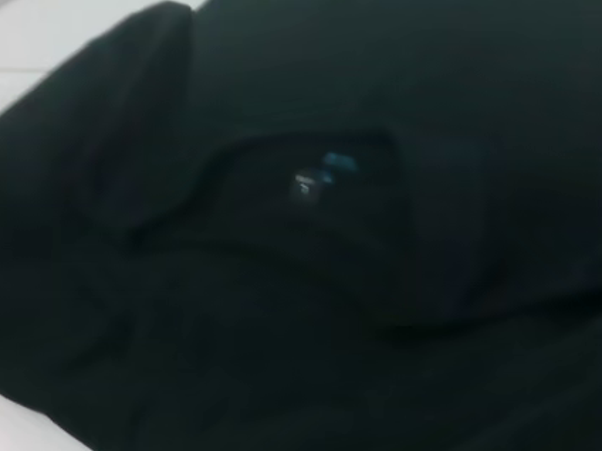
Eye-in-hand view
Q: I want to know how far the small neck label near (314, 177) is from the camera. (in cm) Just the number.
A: 41.5
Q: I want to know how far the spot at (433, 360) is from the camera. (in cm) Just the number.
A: 29.8
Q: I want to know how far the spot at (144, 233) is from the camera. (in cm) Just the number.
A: 42.5
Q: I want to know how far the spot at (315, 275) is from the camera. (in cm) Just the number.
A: 35.6
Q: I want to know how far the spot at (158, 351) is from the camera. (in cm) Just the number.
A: 35.0
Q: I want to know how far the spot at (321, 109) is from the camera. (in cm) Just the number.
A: 46.3
